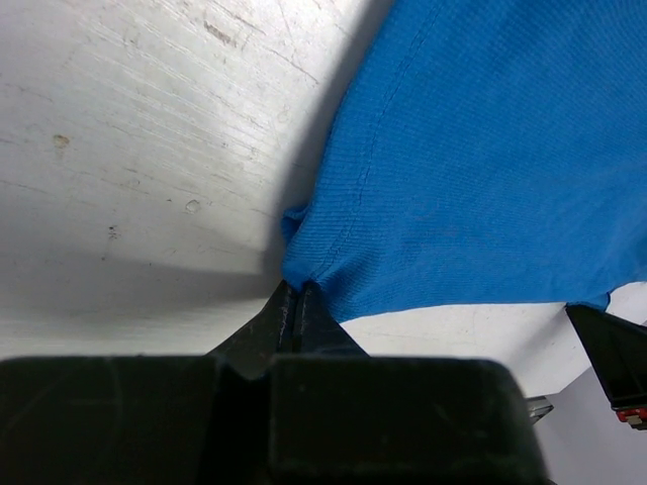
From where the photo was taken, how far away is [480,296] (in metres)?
0.228

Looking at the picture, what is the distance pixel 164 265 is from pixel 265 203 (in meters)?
0.035

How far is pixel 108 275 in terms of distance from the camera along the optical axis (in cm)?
11.0

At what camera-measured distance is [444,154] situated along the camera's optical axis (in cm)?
13.9

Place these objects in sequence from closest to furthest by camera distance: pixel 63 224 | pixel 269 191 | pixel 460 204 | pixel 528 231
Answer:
pixel 63 224 → pixel 269 191 → pixel 460 204 → pixel 528 231

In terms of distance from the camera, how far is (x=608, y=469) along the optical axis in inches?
26.58

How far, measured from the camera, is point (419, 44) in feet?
0.349

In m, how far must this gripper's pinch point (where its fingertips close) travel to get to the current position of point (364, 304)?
0.035

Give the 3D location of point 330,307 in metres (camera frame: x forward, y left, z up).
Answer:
(0.159, -0.006, -0.024)

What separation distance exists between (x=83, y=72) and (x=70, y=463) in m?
0.075

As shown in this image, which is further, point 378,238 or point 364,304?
point 364,304

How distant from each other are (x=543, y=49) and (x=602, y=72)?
42 mm

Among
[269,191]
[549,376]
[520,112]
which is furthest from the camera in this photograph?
[549,376]

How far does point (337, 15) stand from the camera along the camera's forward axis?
0.305 ft

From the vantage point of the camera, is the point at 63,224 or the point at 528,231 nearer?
the point at 63,224

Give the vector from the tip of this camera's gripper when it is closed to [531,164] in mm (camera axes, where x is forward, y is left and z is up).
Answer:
(18, -97, 52)

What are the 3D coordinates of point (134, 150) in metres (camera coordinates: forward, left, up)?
(0.092, 0.042, 0.022)

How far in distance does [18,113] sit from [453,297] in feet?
0.643

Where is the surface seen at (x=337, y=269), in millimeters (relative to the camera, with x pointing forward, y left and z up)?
(149, -8, -9)

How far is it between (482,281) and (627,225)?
139 millimetres

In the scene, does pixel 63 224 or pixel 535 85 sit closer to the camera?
pixel 63 224

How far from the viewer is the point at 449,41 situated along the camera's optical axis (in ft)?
0.362

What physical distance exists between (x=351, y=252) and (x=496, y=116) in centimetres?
7.0

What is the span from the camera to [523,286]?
0.814ft

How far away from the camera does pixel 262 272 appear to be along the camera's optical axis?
13.9 centimetres

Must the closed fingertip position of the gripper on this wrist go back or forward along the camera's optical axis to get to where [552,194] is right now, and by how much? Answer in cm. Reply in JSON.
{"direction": "forward", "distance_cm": 4.5}

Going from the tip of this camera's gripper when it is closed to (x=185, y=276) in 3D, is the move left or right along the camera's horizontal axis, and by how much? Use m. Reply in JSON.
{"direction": "left", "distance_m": 0.035}
